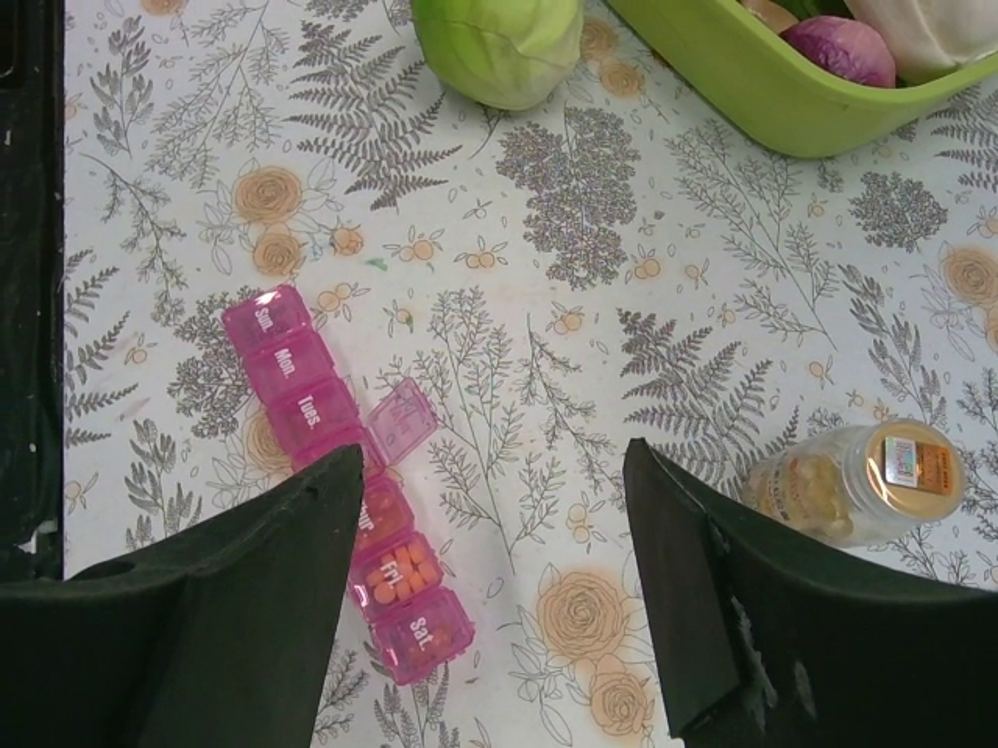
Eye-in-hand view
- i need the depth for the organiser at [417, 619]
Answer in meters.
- The camera is 0.265 meters from the organiser at [417, 619].
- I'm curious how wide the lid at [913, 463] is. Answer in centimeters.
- Roughly 3.6 centimeters.
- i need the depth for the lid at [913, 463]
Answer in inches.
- About 8.8 inches.
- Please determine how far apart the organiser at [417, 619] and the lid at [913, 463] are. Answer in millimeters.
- Somewhere around 207 millimeters.
